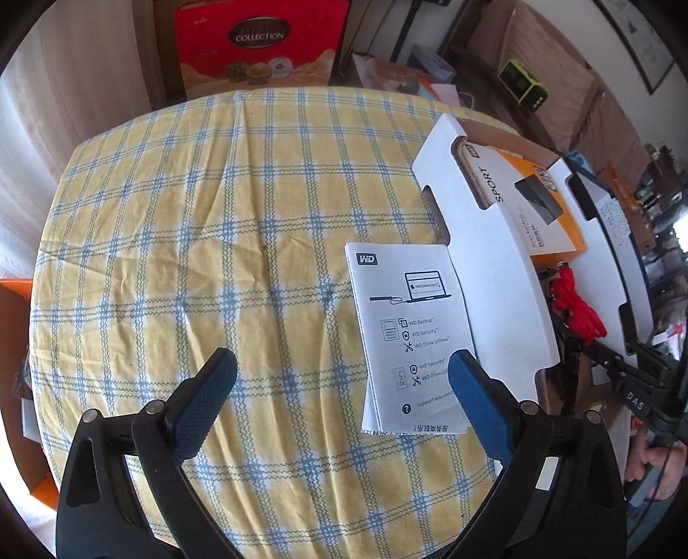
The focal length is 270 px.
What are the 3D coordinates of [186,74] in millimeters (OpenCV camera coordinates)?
(-309, -405, 344)

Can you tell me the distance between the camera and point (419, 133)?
0.749 ft

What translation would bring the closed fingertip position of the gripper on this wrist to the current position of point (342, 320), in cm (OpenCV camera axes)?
(0.1, -1.1, 1.6)

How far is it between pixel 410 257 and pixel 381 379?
0.254 ft

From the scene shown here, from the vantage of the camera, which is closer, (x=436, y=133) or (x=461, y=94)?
(x=436, y=133)

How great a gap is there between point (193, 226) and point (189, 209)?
0.014 meters

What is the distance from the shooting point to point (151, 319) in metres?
0.121

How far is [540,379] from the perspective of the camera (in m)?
0.102

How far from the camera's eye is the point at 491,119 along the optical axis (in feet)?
0.904

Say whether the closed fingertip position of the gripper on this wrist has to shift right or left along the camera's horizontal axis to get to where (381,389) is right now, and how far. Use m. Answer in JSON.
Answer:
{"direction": "right", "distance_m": 0.020}

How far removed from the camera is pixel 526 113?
42.7 cm

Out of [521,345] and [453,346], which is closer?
[521,345]

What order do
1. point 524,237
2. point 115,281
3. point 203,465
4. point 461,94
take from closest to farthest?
point 203,465 → point 115,281 → point 524,237 → point 461,94

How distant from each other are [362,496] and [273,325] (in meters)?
0.110

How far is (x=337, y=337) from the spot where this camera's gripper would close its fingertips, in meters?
0.012

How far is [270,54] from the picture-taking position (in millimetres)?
374

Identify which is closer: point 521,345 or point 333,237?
point 521,345

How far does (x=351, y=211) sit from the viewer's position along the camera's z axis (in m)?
0.175

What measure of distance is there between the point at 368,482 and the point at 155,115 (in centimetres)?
33.2

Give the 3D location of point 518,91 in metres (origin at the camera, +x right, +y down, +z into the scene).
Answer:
(0.424, -0.446, 0.412)

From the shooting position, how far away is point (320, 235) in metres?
0.163

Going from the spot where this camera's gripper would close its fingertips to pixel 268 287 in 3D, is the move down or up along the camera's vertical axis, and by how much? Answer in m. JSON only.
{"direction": "up", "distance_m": 0.029}

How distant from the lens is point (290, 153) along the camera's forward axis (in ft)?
0.601

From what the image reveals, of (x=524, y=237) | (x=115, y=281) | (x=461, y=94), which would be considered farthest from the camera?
(x=461, y=94)

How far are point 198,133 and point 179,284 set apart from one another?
0.132 m

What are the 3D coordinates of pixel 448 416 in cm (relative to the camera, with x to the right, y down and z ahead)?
(6.2, 8.0, 12.9)

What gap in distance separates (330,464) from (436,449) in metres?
0.064
